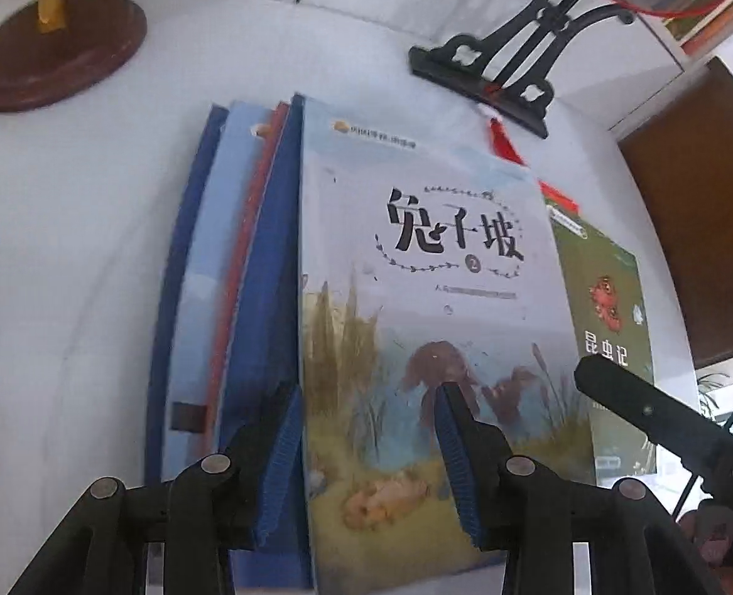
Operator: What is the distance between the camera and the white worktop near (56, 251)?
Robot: 13.2 cm.
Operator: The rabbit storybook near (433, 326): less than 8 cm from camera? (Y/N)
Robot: N.
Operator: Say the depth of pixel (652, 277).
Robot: 36.2 cm.
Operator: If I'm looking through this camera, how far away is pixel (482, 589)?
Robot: 15.7 cm.
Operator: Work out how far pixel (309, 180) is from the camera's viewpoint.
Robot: 16.1 cm.
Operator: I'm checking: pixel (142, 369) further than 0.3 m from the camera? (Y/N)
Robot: N.
